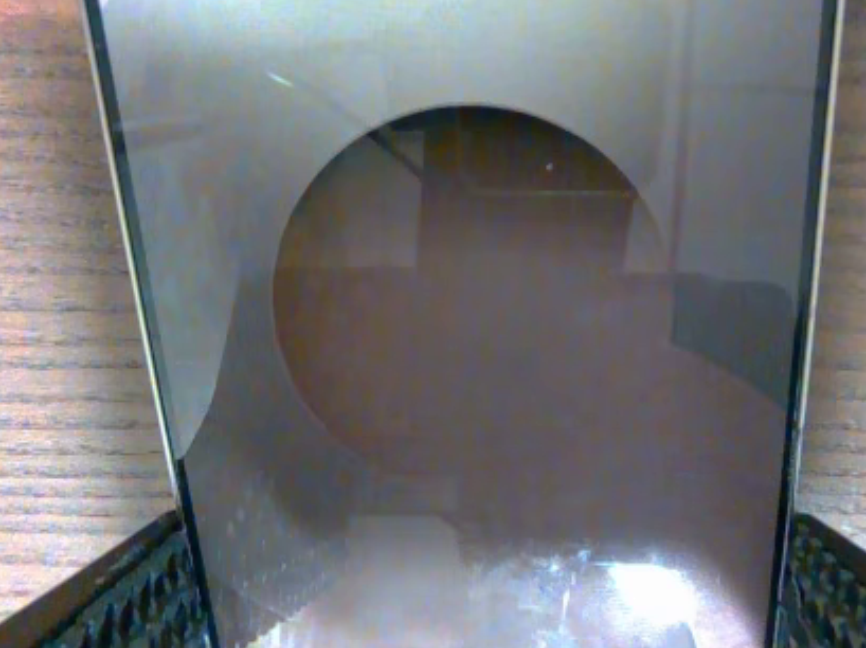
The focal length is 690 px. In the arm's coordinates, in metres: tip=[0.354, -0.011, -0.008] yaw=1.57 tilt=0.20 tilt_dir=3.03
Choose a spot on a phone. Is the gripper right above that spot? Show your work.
Phone: at (471, 130)
Where the gripper would land: (497, 553)
Gap right in the image ≈ -0.003 m
Gap up in the image ≈ 0.057 m
Image right, in the arm's axes = (cos(yaw), sin(yaw)) = (cos(1.57), sin(1.57)) = (0.001, 1.000)
Image up, in the arm's axes = (-sin(yaw), cos(yaw)) = (-1.000, 0.001)
Move = gap right × image right + gap up × image up = -0.003 × (0.001, 1.000) + 0.057 × (-1.000, 0.001) = (-0.057, -0.003) m
Goal = tip + move = (0.354, -0.011) + (-0.057, -0.003) = (0.297, -0.014) m
Distance to move = √((-0.057)² + (-0.003)²) = 0.057 m
Lined up (within 0.02 m)? 0.057 ≥ 0.02, so no
